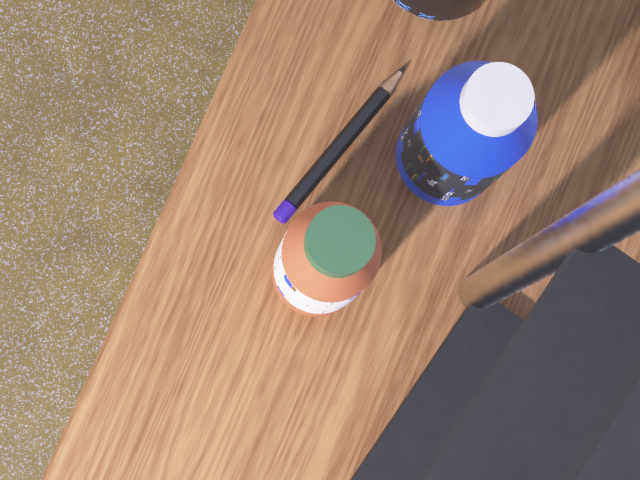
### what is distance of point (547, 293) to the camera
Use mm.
533 mm

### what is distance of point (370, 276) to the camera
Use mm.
655 mm

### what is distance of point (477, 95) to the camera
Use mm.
626 mm

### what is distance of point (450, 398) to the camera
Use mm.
717 mm

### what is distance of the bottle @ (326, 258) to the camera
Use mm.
625 mm

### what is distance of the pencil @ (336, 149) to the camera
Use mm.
735 mm

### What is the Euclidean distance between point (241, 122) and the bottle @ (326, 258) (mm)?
139 mm

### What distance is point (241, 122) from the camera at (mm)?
740 mm

